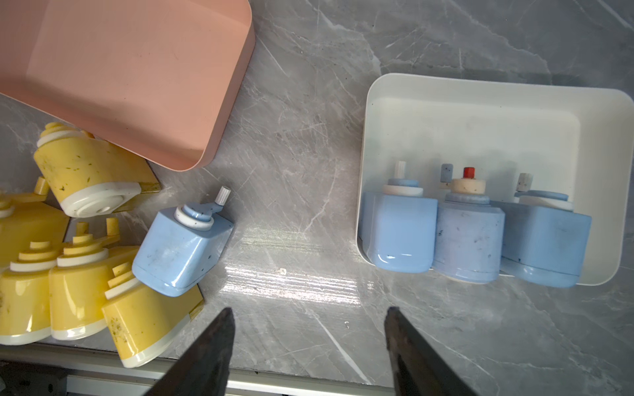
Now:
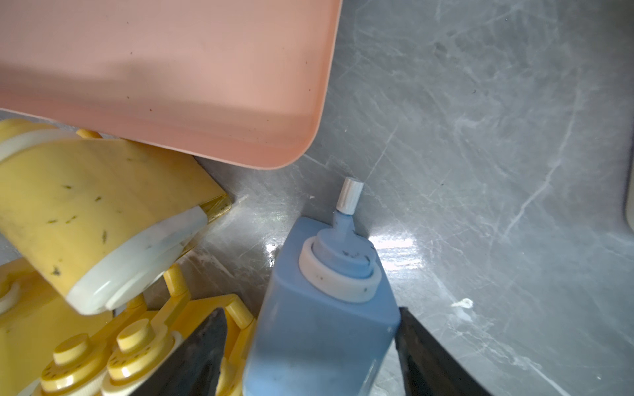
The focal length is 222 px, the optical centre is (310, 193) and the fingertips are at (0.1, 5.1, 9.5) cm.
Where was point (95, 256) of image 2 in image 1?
[81, 186]
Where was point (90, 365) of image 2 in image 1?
[49, 253]
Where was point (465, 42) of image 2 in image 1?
[289, 135]
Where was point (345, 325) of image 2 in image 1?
[183, 235]
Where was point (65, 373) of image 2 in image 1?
[34, 253]
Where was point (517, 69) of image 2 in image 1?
[311, 153]
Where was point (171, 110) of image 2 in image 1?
[138, 131]
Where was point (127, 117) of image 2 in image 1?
[112, 129]
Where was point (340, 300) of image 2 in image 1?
[183, 225]
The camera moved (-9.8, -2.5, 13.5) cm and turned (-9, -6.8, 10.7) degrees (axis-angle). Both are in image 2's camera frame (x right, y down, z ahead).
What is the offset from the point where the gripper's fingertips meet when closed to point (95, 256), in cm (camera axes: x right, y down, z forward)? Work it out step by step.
Match in image 1: (81, 186)
Lens distortion: small
Corrected for the turn = (81, 186) rotated by (9, 6.8, -10.7) degrees = (128, 190)
Shift in y = 190 - 256 = -66 px
Pixels from centre = 190 - 193 = -3 px
Depth = (focal length × move down - pixels from centre × move ahead) / shift = (222 × (-2.5) - (-3) × 13.5) / (-66) = (-555 - (-40.5)) / (-66) = -514.5 / (-66) = 7.8 cm
Right of the camera = (x - centre x) × depth / focal length = (95 - 310) × 7.8 / 222 = -7.6 cm
Down from the camera = (y - centre y) × depth / focal length = (256 - 193) × 7.8 / 222 = 2.2 cm
Offset = (right, down, depth) - fingertips = (-7.6, 2.2, 7.8) - (0.1, 5.1, 9.5) = (-7.7, -2.9, -1.7) cm
Between the fingers? no
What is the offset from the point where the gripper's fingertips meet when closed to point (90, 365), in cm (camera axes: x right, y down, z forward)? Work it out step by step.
Match in image 1: (49, 253)
Lens distortion: small
Corrected for the turn = (49, 253) rotated by (9, 6.8, -10.7) degrees = (123, 250)
Shift in y = 250 - 365 = -115 px
Pixels from centre = 250 - 193 = 57 px
Depth = (focal length × move down - pixels from centre × move ahead) / shift = (222 × (-2.5) - 57 × 13.5) / (-115) = (-555 - 769.5) / (-115) = -1324.5 / (-115) = 11.5 cm
Right of the camera ≈ -11.4 cm
Down from the camera ≈ 8.3 cm
Offset = (right, down, depth) - fingertips = (-11.4, 8.3, 11.5) - (0.1, 5.1, 9.5) = (-11.5, 3.2, 2.0) cm
Between the fingers? no
